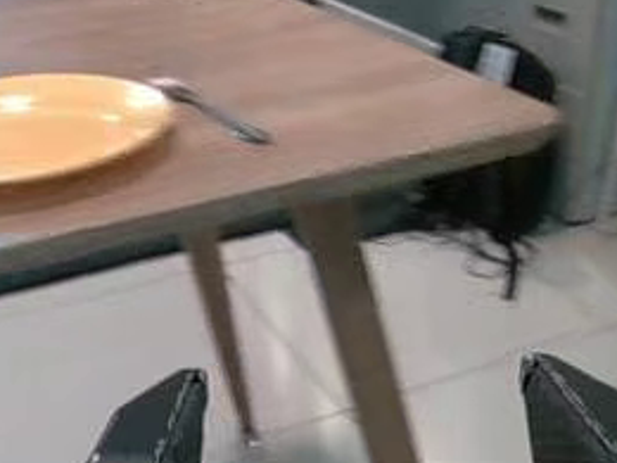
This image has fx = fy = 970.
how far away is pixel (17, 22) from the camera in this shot around 0.965 metres
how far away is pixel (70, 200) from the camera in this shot around 0.546 metres
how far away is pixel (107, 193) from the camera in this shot around 0.552 metres
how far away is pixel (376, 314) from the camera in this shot around 0.751 metres
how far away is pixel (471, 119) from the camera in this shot around 0.651 metres
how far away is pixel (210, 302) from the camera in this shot around 1.215 metres
